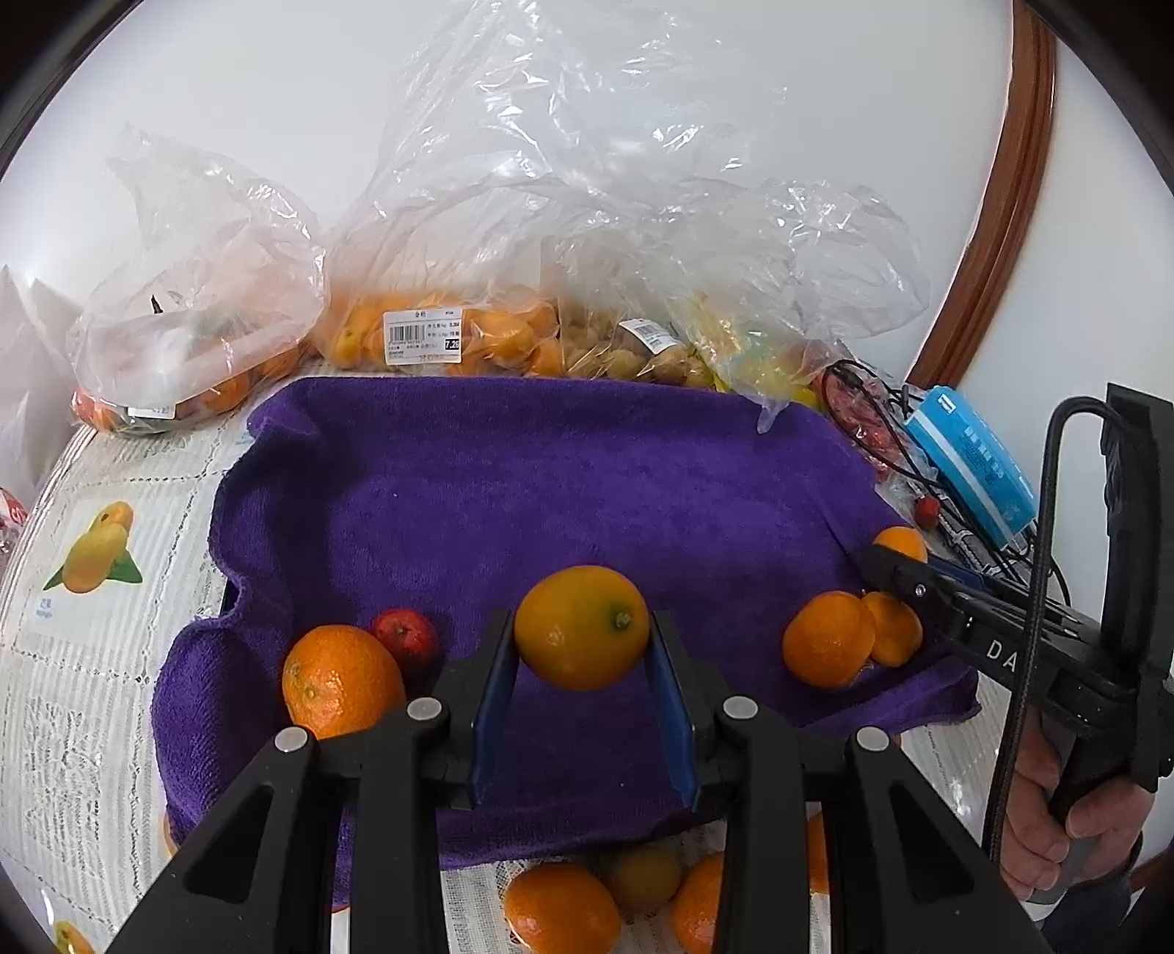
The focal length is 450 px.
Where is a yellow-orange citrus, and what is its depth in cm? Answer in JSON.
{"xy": [580, 624], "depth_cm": 10.0}
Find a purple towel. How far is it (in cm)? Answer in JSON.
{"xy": [551, 483], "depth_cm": 23.0}
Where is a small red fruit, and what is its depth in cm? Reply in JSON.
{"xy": [406, 635], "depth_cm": 14.0}
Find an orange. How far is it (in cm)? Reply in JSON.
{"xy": [340, 678], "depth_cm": 10.8}
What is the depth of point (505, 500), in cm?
21.6
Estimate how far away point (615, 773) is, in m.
0.138
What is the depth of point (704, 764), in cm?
6.7
